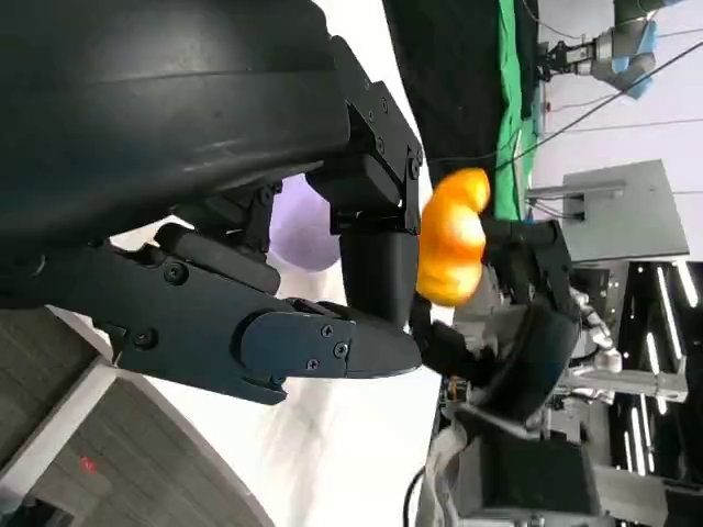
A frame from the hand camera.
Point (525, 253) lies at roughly 0.265 metres from the camera.
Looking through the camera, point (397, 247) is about 0.146 metres away.
